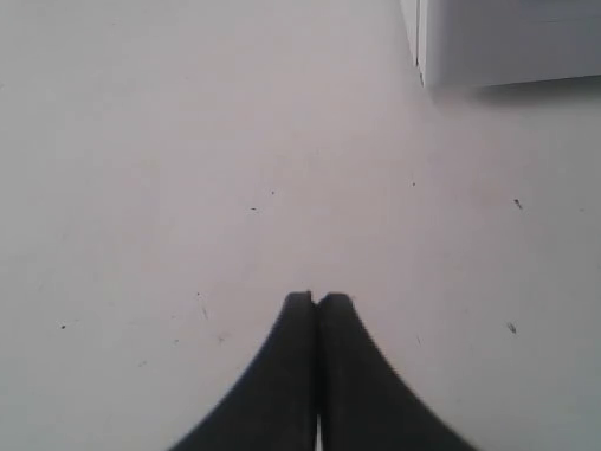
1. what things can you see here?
a pale marked surface, part of a light grey boxy object, and a dark gripper.
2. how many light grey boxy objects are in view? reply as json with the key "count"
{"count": 1}
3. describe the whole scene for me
a dark gripper pokes in from the bottom of the view, in front of a pale, slightly pinkish surface with small dark marks scattered over it. part of a plain light grey boxy thing shows in the top right corner. the rest of the surface is empty.
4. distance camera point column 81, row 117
approx. 40.9 centimetres
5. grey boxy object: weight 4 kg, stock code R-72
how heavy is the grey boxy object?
4 kg
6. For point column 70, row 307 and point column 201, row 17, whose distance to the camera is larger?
point column 201, row 17
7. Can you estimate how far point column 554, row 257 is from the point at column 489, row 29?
approx. 12.5 centimetres
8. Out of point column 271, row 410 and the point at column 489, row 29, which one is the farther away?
the point at column 489, row 29
